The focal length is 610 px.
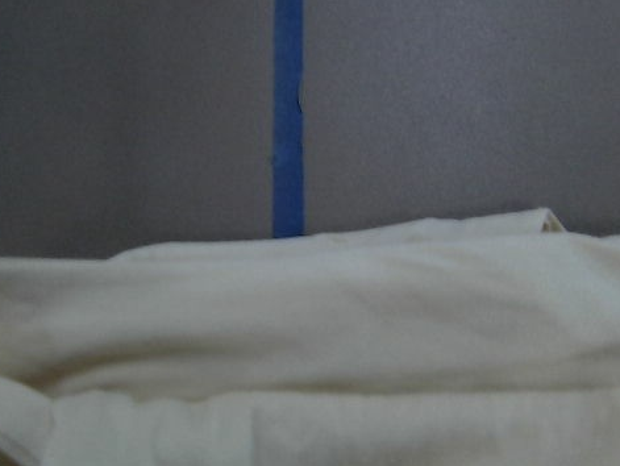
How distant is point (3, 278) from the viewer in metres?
0.168

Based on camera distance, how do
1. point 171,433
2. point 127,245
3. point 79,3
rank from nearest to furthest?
point 171,433 < point 127,245 < point 79,3

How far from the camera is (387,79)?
0.208 metres

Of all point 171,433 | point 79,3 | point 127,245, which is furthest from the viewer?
point 79,3

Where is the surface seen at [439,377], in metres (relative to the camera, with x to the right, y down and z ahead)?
(0.036, 0.041, 0.174)

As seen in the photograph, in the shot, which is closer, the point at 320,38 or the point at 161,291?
the point at 161,291

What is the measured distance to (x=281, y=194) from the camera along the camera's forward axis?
7.64 inches

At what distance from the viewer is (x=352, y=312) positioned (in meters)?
0.172

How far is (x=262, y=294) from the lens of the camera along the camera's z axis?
169mm

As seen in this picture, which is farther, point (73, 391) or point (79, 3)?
point (79, 3)

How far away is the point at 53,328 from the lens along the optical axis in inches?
6.64

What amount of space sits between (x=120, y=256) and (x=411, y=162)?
97mm

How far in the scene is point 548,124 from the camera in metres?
0.209

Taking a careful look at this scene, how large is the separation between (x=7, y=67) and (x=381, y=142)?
0.126 metres

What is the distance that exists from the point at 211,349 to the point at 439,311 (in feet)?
0.213

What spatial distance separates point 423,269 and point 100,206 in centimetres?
10.0

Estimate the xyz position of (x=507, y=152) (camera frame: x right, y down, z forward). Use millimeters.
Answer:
(65, -27, 205)

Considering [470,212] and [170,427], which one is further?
[470,212]

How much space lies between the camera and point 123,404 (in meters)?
0.162

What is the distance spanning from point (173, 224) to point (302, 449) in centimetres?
7.7

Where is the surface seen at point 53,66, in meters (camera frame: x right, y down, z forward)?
(-0.085, -0.055, 0.199)

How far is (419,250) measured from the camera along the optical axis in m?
0.177

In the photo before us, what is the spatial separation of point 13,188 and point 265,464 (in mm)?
114
